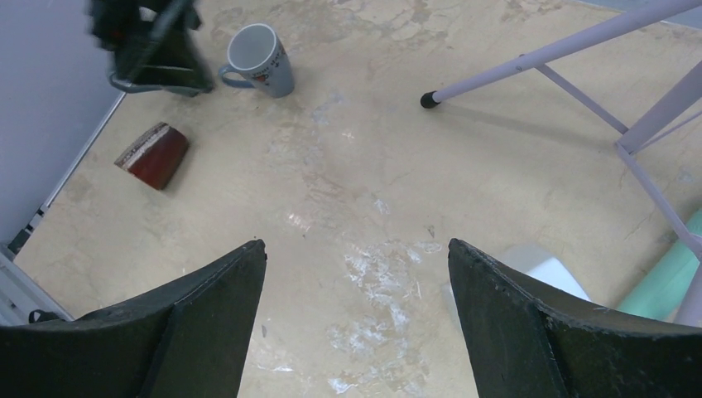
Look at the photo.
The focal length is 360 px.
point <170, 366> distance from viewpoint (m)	0.076
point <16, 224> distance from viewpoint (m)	0.603
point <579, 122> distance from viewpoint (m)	0.418
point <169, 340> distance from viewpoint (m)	0.075
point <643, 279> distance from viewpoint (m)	0.347
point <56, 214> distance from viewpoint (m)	0.570
